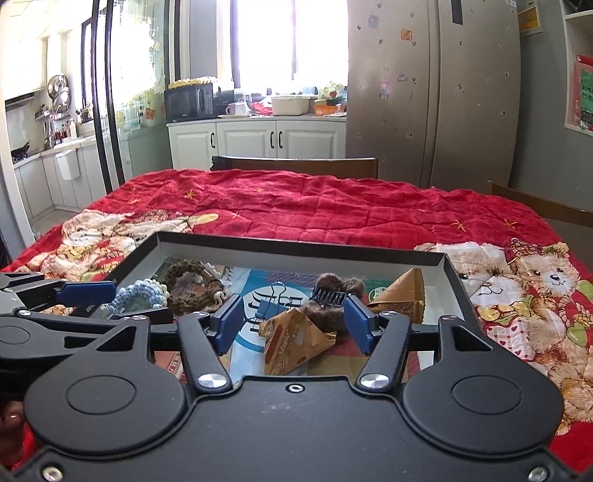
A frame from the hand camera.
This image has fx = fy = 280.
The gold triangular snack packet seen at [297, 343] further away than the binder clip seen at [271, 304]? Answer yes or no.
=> No
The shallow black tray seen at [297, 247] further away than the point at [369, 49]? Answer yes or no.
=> No
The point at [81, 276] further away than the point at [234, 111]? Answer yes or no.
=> No
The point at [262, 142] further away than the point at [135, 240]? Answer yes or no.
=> Yes
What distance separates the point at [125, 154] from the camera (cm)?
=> 169.2 centimetres
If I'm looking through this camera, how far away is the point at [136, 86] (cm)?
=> 163.8 centimetres
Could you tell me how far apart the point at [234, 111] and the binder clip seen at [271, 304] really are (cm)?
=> 189.8 centimetres
